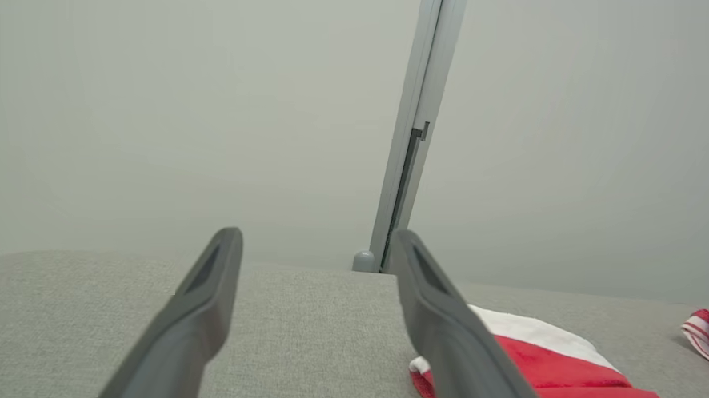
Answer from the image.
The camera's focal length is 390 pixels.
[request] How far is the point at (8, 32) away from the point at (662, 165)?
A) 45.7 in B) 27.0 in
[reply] A
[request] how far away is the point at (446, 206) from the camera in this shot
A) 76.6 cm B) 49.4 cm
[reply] A
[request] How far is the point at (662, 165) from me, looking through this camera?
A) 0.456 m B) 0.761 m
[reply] B
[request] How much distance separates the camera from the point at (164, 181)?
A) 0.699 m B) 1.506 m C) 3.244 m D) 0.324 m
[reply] A
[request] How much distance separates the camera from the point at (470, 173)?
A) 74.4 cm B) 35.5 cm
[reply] A
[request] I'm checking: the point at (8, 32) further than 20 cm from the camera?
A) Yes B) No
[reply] A
